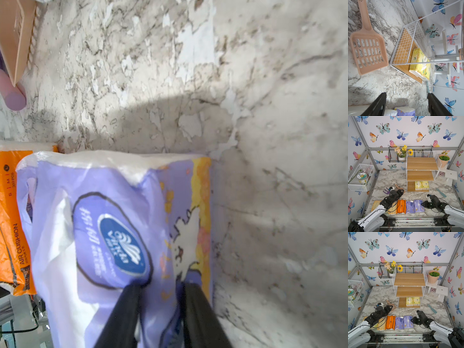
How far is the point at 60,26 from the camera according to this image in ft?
0.640

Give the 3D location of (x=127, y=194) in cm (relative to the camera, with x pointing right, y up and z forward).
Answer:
(-1.7, -0.7, 7.7)

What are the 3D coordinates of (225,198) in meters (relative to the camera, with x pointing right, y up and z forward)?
(0.025, -0.012, 0.109)

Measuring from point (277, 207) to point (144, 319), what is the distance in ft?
0.221

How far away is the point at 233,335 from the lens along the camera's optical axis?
0.116 metres

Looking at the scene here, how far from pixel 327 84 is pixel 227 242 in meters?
0.074

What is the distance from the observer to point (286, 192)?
9.1 cm

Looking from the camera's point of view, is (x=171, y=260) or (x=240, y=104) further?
(x=240, y=104)

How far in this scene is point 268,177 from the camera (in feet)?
0.312

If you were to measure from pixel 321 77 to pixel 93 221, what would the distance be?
9.8 cm

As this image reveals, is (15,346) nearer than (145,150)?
No

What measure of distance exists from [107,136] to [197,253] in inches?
4.48

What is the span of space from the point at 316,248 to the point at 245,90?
0.066 m

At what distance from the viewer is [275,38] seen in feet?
0.285

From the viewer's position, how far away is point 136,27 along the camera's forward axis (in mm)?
133

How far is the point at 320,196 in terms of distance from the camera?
0.277ft

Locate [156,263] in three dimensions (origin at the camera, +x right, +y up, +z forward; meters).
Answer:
(-0.006, -0.030, 0.077)

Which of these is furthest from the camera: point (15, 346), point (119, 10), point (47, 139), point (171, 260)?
point (15, 346)

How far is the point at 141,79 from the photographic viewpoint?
136 millimetres

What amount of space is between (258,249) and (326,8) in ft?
0.290

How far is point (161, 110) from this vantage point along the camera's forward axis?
129 millimetres

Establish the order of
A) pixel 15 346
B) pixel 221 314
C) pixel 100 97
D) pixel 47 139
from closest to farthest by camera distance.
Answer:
pixel 221 314
pixel 100 97
pixel 47 139
pixel 15 346

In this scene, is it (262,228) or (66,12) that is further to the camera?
(66,12)
